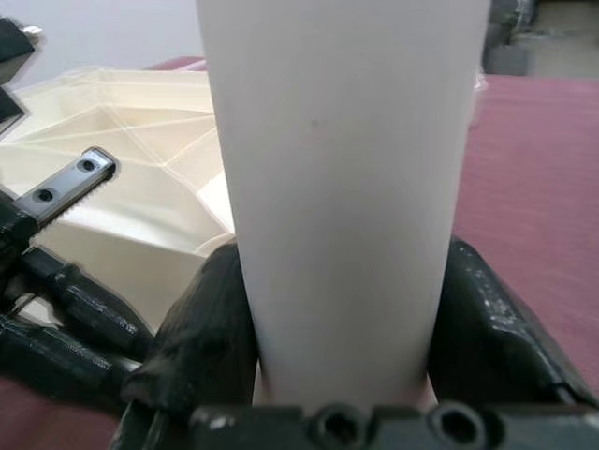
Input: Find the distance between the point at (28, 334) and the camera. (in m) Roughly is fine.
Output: Close to 0.12 meters.
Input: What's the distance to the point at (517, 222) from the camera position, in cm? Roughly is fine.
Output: I'd estimate 27 centimeters.
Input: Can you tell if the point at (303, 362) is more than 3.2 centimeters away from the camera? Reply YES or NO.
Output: YES
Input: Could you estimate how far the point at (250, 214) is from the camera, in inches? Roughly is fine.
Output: Maybe 2 inches.
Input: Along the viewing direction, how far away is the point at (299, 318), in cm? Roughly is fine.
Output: 6 centimeters from the camera.
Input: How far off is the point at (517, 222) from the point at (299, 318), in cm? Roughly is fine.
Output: That's roughly 26 centimeters.
